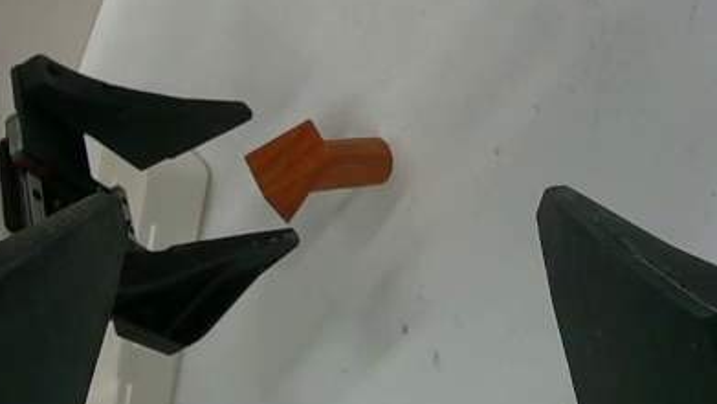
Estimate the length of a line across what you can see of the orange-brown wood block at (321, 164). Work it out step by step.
Physical size ≈ 4.1 cm
Edges: (305, 121), (331, 188)
Size in the image = sqrt((331 - 305)^2 + (188 - 121)^2) = 72 px
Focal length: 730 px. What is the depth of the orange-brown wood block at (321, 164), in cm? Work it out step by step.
Depth = focal length * physical size / size in the image = 730 * 4.1 / 72 = 41.6 cm
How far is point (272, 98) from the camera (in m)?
0.525
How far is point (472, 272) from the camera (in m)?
0.387
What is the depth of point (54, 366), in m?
0.115
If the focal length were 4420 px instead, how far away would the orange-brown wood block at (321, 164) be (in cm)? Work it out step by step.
Depth = focal length * physical size / size in the image = 4420 * 4.1 / 72 = 251.7 cm
